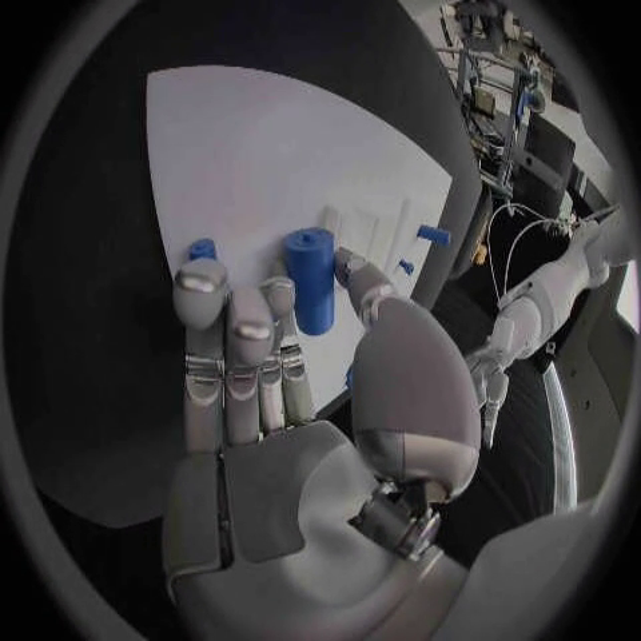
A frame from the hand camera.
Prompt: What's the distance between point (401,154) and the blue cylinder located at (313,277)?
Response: About 13.7 cm

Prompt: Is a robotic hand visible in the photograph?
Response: Yes, it is.

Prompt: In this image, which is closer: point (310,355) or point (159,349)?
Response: Point (159,349)

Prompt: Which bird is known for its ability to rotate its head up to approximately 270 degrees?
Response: The owl.

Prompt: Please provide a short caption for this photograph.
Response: A robotic hand reaches toward blue objects on a pale surface.

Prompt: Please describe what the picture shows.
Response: The picture shows a grey robotic hand with its fingers around a blue cylinder above a white surface, with smaller blue pieces nearby and a second robotic arm and equipment at the right.

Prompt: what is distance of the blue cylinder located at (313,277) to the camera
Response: About 11.7 cm

